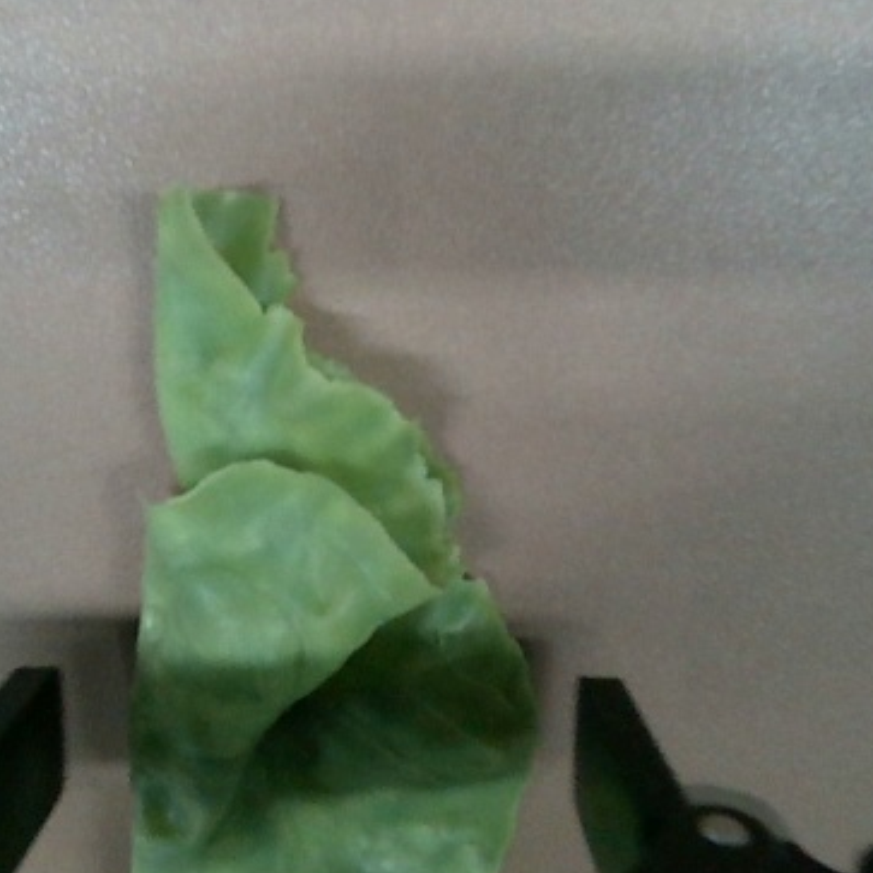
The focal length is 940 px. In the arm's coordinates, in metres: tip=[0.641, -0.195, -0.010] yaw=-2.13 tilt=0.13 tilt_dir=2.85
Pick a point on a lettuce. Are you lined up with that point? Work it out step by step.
Lettuce: pixel (335, 713)
Going straight down, the gripper lands at: (319, 725)
Gap right in the image ≈ 0.004 m
Gap up in the image ≈ 0.013 m
Image right, in the arm's axes = (cos(yaw), sin(yaw)) = (cos(-2.13), sin(-2.13)) = (-0.531, -0.848)
Image up, in the arm's axes = (-sin(yaw), cos(yaw)) = (0.848, -0.531)
Move = gap right × image right + gap up × image up = 0.004 × (-0.531, -0.848) + 0.013 × (0.848, -0.531) = (0.009, -0.010) m
Target = tip + move = (0.641, -0.195) + (0.009, -0.010) = (0.650, -0.205) m
Length of the move = √(0.009² + (-0.010)²) = 0.013 m
Lined up (within 0.02 m)? 0.013 < 0.02, so yes
